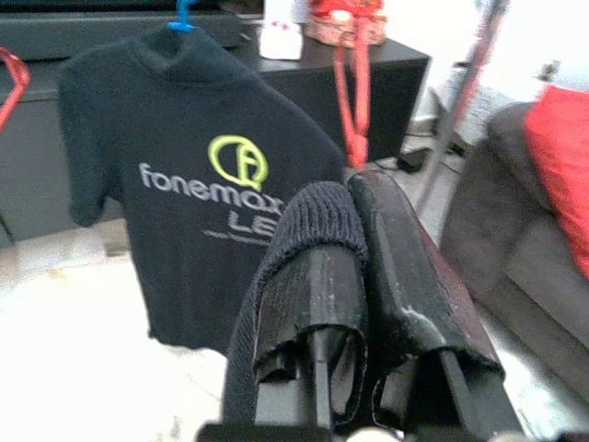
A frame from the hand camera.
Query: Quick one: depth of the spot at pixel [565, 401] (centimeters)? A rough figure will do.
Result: 90 cm
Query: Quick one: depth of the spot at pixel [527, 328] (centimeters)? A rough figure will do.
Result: 89 cm
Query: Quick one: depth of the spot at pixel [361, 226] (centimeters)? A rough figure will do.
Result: 7 cm
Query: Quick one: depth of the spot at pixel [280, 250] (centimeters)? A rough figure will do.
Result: 6 cm
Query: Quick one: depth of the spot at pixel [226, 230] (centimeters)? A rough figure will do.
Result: 49 cm
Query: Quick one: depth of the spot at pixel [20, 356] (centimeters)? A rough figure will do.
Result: 88 cm
